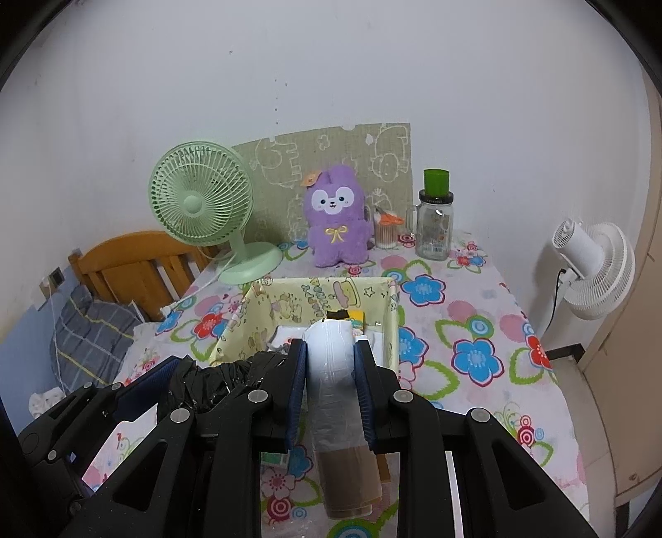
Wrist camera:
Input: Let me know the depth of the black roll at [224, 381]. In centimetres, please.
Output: 11.6
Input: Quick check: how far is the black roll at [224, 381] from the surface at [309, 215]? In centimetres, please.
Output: 46.4
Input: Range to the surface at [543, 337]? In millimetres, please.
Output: 810
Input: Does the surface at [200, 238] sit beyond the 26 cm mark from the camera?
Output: yes
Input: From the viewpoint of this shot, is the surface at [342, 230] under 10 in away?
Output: no
